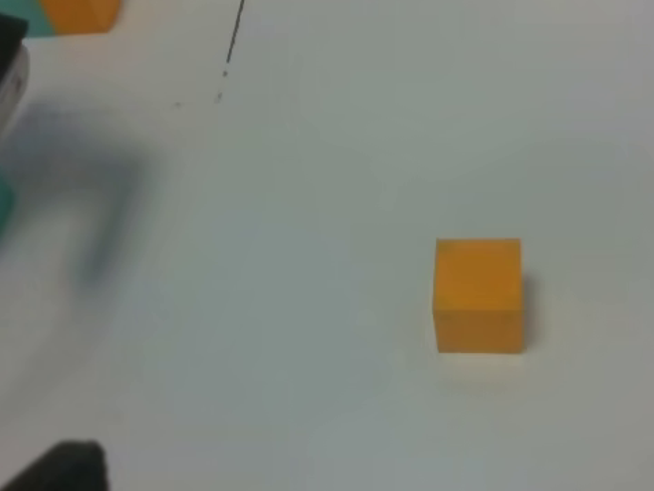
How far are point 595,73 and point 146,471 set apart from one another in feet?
1.118

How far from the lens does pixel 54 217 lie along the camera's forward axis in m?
0.500

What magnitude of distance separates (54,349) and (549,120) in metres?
0.301

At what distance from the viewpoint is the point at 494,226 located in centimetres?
44.3

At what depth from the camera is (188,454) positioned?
1.268 feet

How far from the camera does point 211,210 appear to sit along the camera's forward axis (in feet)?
1.587

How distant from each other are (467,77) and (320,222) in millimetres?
141

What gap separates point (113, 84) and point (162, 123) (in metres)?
0.058

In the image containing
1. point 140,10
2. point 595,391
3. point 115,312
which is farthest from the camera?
point 140,10

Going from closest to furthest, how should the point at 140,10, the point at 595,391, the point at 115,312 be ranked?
the point at 595,391 → the point at 115,312 → the point at 140,10

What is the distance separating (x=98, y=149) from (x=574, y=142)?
28.8 centimetres

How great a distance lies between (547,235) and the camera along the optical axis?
43.4 cm

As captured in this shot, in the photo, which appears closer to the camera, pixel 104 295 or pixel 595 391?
pixel 595 391

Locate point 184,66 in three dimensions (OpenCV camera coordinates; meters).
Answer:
(-0.096, -0.120, 0.573)

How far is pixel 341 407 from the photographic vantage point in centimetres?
38.9

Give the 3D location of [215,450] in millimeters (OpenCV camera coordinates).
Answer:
(-51, 94, 386)

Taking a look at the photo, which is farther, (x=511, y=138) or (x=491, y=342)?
(x=511, y=138)

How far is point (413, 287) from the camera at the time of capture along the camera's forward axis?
0.426 m

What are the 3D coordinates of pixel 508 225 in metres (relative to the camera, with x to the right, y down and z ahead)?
(0.096, -0.011, 0.442)

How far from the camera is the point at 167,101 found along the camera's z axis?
55.2 cm

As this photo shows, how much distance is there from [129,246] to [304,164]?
11.0cm

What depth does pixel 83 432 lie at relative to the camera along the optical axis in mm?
403

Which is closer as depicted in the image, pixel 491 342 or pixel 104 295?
pixel 491 342
